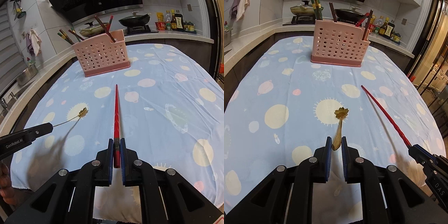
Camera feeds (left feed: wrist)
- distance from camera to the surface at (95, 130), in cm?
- 20.4 centimeters
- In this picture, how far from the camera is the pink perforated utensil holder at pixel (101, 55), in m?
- 0.335 meters
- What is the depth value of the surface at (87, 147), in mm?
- 181 millimeters
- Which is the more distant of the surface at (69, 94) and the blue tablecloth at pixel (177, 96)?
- The surface at (69, 94)
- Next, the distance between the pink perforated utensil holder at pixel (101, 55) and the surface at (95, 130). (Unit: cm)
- 26.8 centimeters
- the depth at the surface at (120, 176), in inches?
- 5.2 inches
